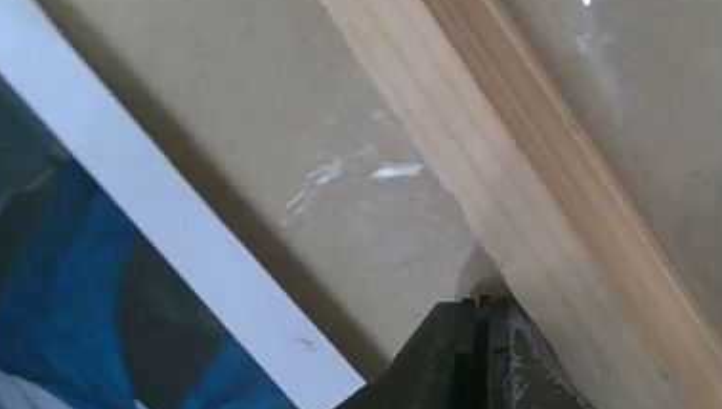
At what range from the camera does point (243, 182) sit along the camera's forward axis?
16.4 cm

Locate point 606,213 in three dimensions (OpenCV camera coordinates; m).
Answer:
(0.041, 0.002, 0.132)

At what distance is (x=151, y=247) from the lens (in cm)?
17.2

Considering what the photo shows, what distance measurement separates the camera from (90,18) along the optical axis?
0.556ft

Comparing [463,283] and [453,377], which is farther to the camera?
[463,283]

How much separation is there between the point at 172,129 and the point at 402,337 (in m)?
0.060

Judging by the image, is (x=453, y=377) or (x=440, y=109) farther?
(x=440, y=109)

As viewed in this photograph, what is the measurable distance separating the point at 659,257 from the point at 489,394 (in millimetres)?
53

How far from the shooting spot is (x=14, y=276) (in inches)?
7.41

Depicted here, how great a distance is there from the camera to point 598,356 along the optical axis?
4.90 inches

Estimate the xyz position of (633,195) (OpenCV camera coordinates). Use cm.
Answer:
(4.6, -0.1, 13.4)

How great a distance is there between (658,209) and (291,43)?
7.2 cm

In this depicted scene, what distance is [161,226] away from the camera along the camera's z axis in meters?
0.170

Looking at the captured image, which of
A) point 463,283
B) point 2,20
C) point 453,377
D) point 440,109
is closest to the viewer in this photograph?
point 453,377

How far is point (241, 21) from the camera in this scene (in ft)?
0.513

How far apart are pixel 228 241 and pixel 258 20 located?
0.138 ft

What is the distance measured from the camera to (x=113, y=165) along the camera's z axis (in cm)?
17.2

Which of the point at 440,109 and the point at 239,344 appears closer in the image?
the point at 440,109

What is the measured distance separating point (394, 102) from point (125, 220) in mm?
70

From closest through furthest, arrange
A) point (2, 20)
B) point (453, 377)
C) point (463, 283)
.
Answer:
point (453, 377)
point (463, 283)
point (2, 20)

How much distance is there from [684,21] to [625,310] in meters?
0.047

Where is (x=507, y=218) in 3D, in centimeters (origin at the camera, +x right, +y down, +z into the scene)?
(2.3, 0.2, 12.5)

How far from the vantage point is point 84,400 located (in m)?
0.188
